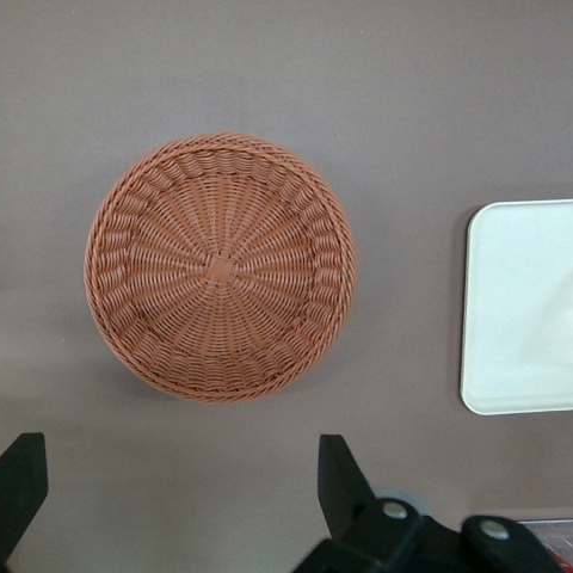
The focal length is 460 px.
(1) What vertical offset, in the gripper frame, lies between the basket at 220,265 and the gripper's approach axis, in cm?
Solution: up by 2.1
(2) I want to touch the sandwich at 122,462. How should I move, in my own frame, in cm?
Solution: Not visible
